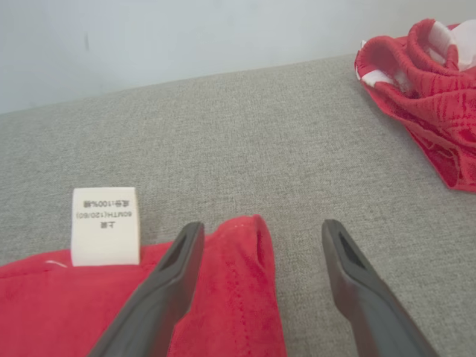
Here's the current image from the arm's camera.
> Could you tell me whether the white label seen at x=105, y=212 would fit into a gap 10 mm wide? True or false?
false
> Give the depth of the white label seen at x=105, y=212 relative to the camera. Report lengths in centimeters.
12.4 cm
